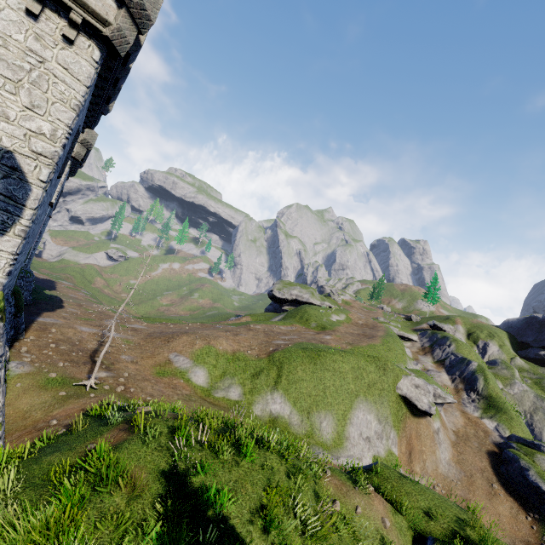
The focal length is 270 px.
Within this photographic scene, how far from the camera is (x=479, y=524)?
11578 millimetres

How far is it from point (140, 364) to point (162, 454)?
13.7 m

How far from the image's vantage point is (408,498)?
39.5 feet

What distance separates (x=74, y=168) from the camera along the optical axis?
28.8m

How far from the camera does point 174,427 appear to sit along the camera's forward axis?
9680 mm

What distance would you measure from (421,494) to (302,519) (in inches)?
325

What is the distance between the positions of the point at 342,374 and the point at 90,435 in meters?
18.9

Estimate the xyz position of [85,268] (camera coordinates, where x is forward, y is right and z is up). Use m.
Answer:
(77.50, -53.16, 1.09)

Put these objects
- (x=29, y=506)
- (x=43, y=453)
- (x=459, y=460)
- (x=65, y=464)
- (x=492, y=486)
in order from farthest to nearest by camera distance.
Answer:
(x=459, y=460)
(x=492, y=486)
(x=43, y=453)
(x=65, y=464)
(x=29, y=506)

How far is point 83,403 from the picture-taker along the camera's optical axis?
512 inches

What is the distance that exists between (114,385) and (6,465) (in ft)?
27.5

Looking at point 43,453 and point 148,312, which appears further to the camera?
point 148,312

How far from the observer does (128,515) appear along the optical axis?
6.27 m

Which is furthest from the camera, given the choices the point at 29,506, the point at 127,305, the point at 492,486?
the point at 127,305

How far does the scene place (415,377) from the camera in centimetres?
2383

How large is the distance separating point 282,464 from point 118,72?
775 inches

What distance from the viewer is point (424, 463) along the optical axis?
21.0m

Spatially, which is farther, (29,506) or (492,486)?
(492,486)

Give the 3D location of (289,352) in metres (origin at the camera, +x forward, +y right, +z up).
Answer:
(25.03, 1.53, -7.31)

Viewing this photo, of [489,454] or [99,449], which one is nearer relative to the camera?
[99,449]

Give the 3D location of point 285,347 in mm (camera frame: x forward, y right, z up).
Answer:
(26281, 1273, -7186)

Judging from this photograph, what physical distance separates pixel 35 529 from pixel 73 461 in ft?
8.65

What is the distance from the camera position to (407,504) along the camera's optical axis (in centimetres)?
1139
